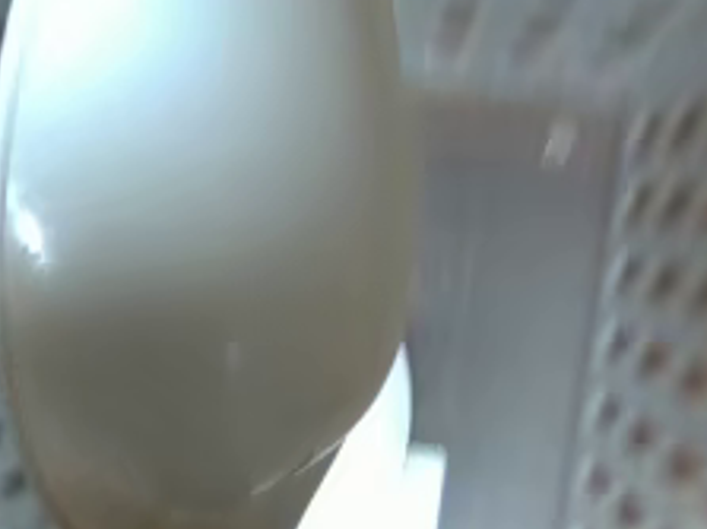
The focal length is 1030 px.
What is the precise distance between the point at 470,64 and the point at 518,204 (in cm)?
3.1

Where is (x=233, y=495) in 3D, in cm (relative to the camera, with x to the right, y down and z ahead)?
(-1.0, 2.0, 8.6)

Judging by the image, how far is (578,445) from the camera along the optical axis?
22.6cm

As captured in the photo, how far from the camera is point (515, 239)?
8.83 inches

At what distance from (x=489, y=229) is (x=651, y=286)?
0.035 m

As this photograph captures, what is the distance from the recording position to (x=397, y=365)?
22.6 centimetres

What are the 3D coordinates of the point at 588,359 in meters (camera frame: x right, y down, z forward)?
(0.049, 0.020, 0.225)

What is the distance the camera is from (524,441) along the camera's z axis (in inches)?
8.87

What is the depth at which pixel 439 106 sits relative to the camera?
0.223m

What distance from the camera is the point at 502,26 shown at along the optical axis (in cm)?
22.3

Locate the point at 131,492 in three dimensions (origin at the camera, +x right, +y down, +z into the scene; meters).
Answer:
(-0.019, 0.019, 0.085)

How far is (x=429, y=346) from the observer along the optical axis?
0.226 m

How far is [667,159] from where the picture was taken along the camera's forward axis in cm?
22.4

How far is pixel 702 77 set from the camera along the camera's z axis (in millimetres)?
223
